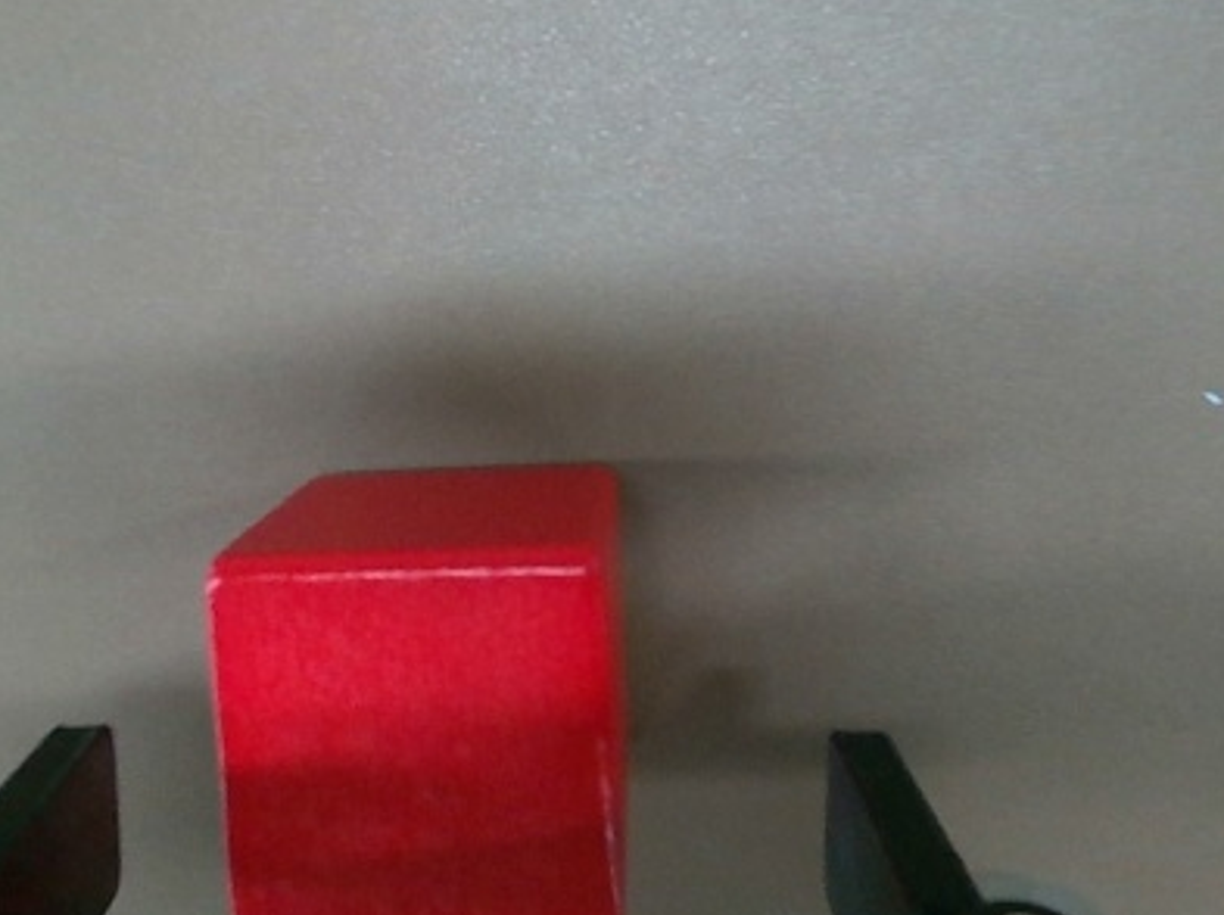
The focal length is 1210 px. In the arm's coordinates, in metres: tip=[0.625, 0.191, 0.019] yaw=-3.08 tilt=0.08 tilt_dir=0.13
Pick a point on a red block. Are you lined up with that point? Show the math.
Red block: at (422, 701)
Spot straight below the gripper: (475, 758)
Gap right in the picture ≈ -0.001 m
Gap up in the picture ≈ 0.021 m
Picture right, in the arm's axes = (cos(yaw), sin(yaw)) = (cos(-3.08), sin(-3.08)) = (-0.998, -0.062)
Picture up, in the arm's axes = (-sin(yaw), cos(yaw)) = (0.062, -0.998)
Move = gap right × picture right + gap up × picture up = -0.001 × (-0.998, -0.062) + 0.021 × (0.062, -0.998) = (0.002, -0.021) m
Goal = tip + move = (0.625, 0.191) + (0.002, -0.021) = (0.627, 0.170) m
Length of the move = √(0.002² + (-0.021)²) = 0.021 m
Lined up (within 0.02 m)? 0.021 ≥ 0.02, so no
